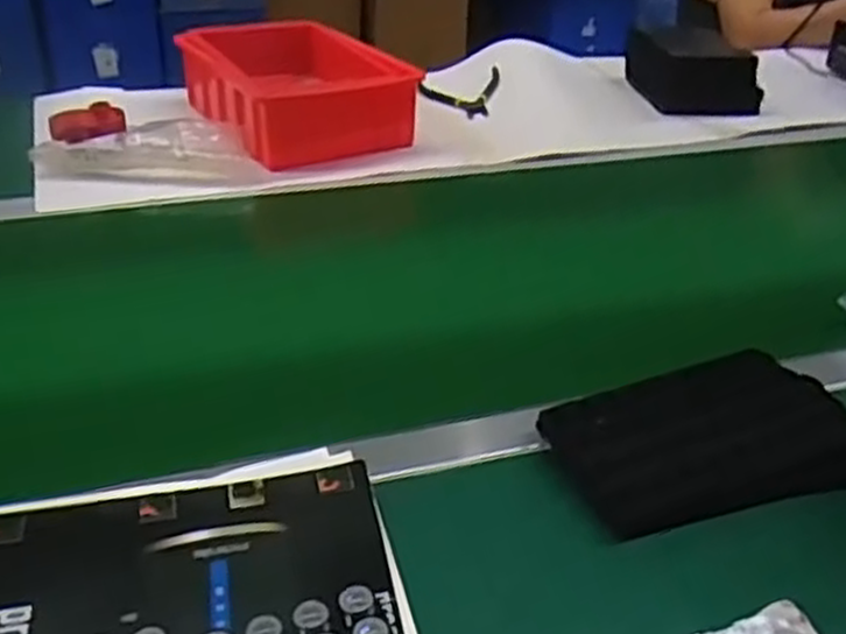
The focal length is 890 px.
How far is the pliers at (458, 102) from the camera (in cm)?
119.6
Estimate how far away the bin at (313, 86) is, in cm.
107.0
